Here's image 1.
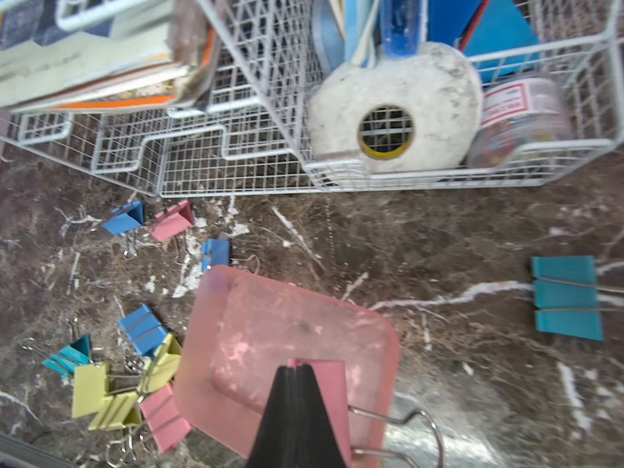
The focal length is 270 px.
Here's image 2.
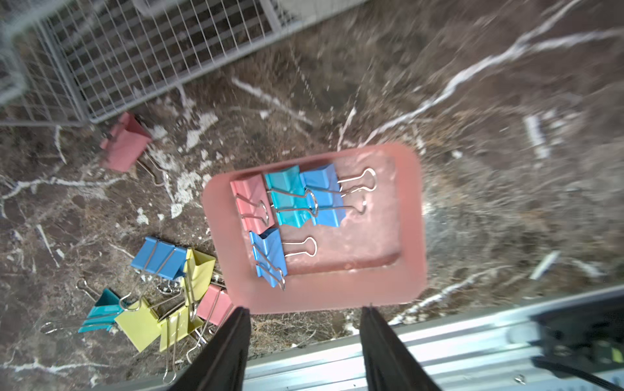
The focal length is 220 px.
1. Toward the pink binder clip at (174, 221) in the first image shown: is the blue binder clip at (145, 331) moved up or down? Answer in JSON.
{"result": "up"}
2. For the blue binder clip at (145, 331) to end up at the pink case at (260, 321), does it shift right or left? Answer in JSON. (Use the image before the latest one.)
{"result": "right"}
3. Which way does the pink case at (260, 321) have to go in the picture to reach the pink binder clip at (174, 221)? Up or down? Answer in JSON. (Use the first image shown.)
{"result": "up"}
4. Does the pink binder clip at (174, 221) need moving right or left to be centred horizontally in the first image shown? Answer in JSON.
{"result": "right"}
